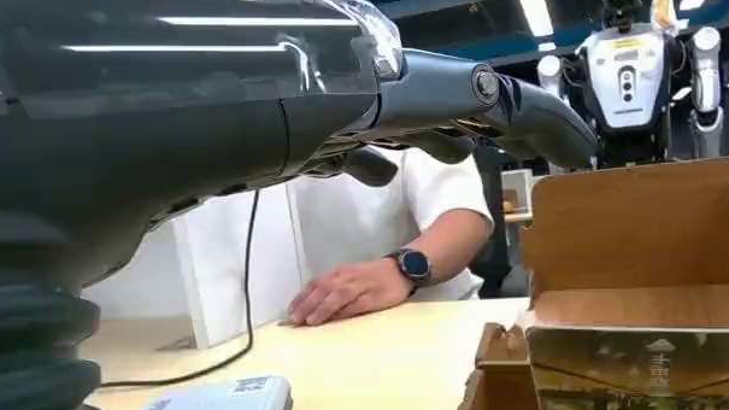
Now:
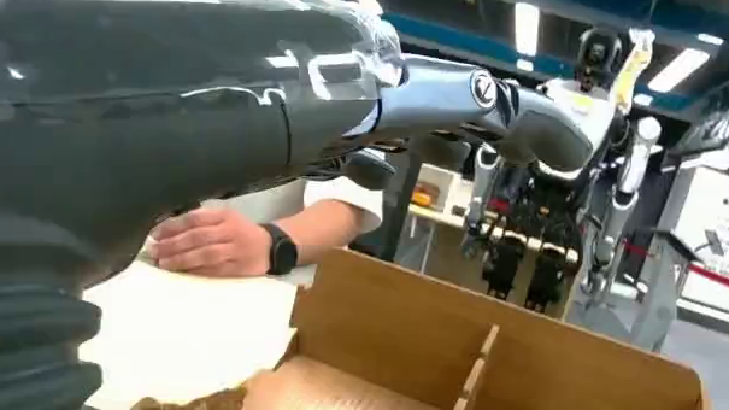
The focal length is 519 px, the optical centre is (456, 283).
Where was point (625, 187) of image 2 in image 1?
[706, 106]
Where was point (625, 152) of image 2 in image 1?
[692, 73]
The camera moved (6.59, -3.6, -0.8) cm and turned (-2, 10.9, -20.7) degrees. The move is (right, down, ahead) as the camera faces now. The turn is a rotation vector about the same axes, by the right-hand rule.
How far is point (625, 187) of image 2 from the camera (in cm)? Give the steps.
Same point in image 1: (706, 106)
Lens distortion: small
Corrected for the turn = (706, 106) rotated by (2, -10.9, 20.7) degrees = (642, 177)
Shift in x = 642 - 625 = 17 px
Pixels from centre = 642 - 456 = 186 px
Depth = (focal length · move right - pixels from centre · move ahead) / shift = (519 · 6.59 - 186 · (-0.8)) / 17 = (3420.21 - (-148.8)) / 17 = 3569.01 / 17 = 209.9 cm
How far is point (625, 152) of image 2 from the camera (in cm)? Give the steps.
Same point in image 1: (692, 73)
Lens distortion: small
Corrected for the turn = (692, 73) rotated by (2, -10.9, 20.7) degrees = (642, 143)
Shift in x = 642 - 625 = 17 px
Pixels from centre = 642 - 456 = 186 px
Depth = (focal length · move right - pixels from centre · move ahead) / shift = (519 · 6.59 - 186 · (-0.8)) / 17 = (3420.21 - (-148.8)) / 17 = 3569.01 / 17 = 209.9 cm
